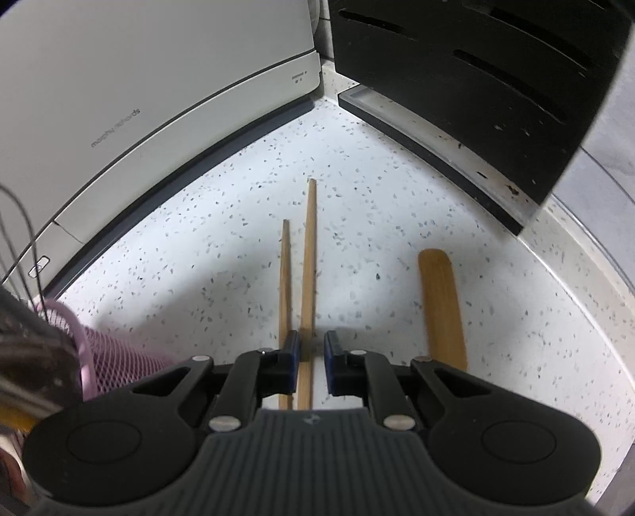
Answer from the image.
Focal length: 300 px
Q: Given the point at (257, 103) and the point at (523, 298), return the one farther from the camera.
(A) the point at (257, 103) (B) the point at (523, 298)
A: A
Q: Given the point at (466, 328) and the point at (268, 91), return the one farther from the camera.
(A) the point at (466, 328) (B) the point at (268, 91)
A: B
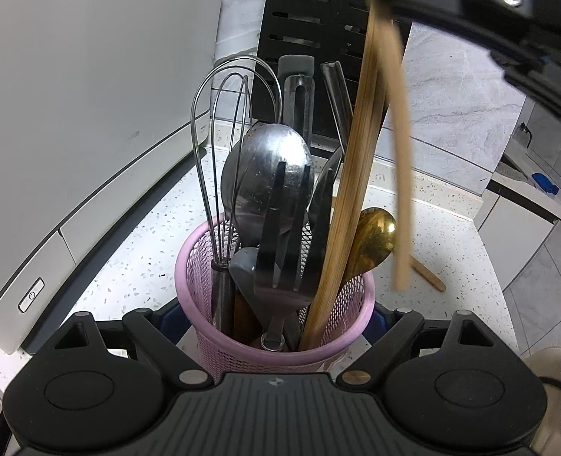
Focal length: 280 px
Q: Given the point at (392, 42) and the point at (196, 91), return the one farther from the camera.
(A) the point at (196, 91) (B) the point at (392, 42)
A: A
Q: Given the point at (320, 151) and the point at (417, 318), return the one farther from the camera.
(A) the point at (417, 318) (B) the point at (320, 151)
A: B
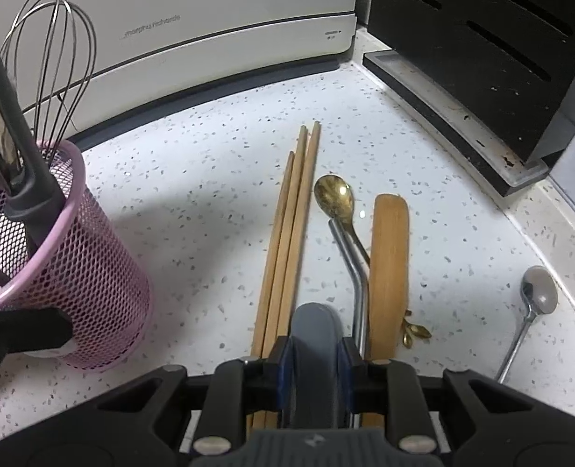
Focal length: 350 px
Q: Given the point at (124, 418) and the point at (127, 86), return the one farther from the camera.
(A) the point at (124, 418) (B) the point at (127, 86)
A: B
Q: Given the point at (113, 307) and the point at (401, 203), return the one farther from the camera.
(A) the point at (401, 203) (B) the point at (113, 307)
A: A
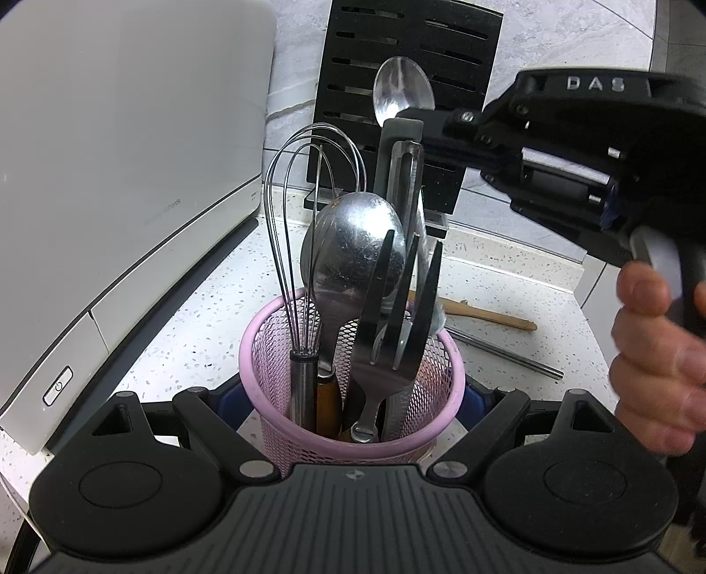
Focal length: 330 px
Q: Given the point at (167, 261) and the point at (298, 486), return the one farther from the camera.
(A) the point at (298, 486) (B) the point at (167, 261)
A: B
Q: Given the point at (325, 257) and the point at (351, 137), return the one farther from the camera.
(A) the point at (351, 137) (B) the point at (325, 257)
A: A
